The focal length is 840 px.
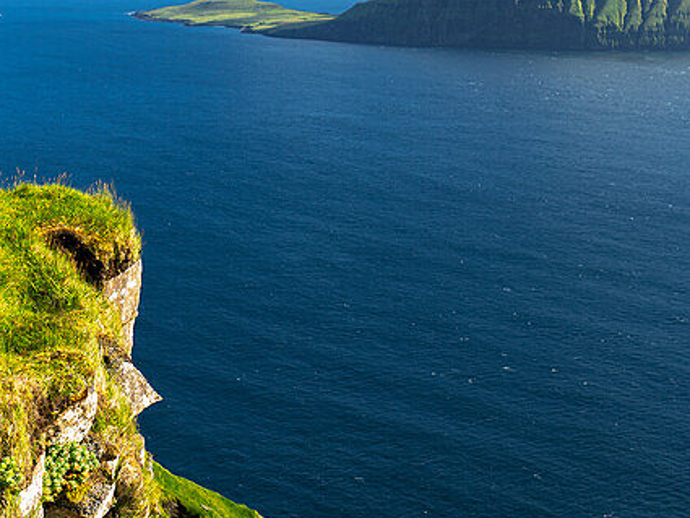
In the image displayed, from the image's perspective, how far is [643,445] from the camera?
267 ft

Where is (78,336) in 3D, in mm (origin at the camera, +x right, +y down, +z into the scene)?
(-5349, 1580, 16412)

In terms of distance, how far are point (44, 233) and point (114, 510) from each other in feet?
24.6

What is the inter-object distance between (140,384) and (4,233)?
480 cm

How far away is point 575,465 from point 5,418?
72007 millimetres

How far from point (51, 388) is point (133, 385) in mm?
4730

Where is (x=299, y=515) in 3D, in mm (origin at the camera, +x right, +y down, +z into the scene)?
(-4006, 21695, 69895)

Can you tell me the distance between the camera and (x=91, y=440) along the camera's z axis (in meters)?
15.4

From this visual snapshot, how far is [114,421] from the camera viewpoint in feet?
52.6

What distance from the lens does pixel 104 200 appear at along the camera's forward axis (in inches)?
878

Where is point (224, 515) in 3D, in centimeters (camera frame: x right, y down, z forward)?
(-703, 1484, 4751)

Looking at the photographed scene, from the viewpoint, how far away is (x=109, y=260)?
20.6 metres

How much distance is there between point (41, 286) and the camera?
18.0m

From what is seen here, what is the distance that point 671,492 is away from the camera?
248ft

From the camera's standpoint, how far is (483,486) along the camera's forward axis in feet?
247

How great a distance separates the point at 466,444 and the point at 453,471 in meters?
4.31

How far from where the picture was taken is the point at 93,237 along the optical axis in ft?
67.7
